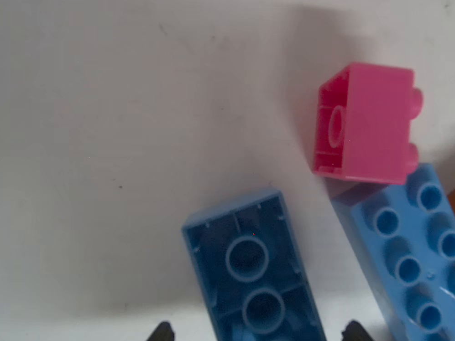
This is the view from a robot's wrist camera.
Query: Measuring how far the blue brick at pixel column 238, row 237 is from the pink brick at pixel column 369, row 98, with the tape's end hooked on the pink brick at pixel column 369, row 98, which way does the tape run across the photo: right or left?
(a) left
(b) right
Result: a
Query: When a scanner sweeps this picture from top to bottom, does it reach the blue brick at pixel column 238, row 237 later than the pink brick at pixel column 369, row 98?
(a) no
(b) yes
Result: b
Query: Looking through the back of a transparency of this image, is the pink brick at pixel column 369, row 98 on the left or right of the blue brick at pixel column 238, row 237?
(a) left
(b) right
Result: a
